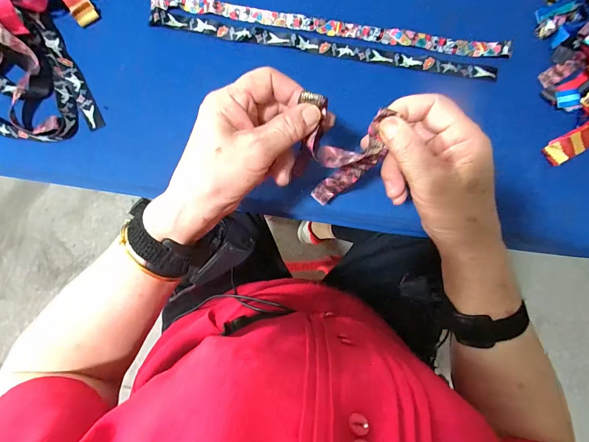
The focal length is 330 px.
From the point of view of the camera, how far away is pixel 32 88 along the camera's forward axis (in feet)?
1.314

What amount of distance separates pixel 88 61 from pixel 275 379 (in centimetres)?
42.9

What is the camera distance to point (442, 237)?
0.267 meters

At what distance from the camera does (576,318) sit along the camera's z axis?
1.118 meters

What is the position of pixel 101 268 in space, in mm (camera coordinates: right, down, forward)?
(-159, 39, 271)

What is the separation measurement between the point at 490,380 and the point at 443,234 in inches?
6.43

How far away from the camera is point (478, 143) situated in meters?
0.250

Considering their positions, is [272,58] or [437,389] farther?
[272,58]

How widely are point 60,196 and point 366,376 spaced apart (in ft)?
4.181

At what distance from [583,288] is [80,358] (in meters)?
1.431

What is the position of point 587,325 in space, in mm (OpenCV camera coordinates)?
(998, 358, 1123)

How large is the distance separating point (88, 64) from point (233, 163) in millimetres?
309

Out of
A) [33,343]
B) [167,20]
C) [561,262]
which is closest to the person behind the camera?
[33,343]

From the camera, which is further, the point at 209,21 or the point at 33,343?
the point at 209,21

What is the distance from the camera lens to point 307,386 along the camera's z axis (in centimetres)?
20.2

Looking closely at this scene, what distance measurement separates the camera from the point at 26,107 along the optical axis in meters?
0.397

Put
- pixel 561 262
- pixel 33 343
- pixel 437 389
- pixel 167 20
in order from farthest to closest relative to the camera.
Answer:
pixel 561 262 → pixel 167 20 → pixel 33 343 → pixel 437 389

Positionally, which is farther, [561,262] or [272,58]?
[561,262]

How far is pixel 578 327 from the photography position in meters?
1.122

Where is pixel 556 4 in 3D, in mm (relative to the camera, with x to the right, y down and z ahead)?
(329, -272, 414)

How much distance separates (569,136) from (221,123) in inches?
16.46

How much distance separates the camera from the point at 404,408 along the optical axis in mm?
206

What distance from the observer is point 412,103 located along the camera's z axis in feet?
0.867
